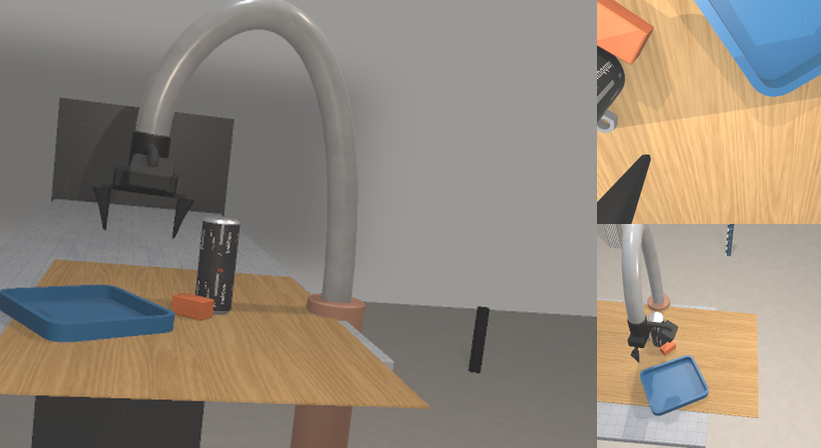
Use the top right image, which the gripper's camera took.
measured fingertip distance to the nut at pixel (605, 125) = 6 in.
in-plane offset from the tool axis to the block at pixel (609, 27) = Left 3 in, up 2 in.
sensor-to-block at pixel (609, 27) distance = 6 in.
